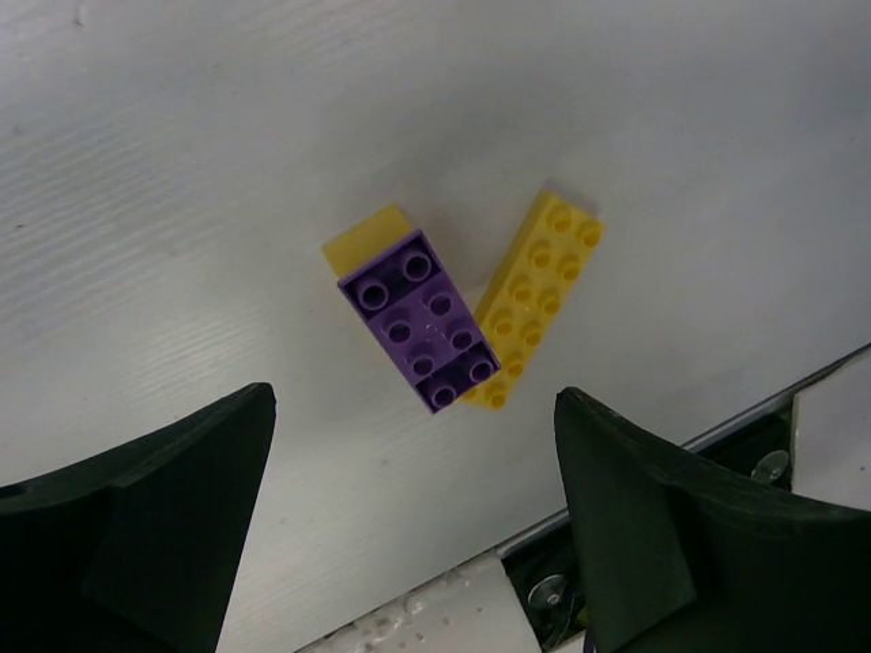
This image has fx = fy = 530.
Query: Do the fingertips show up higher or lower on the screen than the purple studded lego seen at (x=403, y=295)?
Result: lower
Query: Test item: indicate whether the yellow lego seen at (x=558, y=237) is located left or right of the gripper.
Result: right
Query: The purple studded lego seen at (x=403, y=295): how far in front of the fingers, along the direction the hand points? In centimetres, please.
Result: 3.7 centimetres
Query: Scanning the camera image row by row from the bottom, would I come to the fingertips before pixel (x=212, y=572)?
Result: no
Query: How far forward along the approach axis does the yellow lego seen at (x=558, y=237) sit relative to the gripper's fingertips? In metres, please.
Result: 0.085 metres
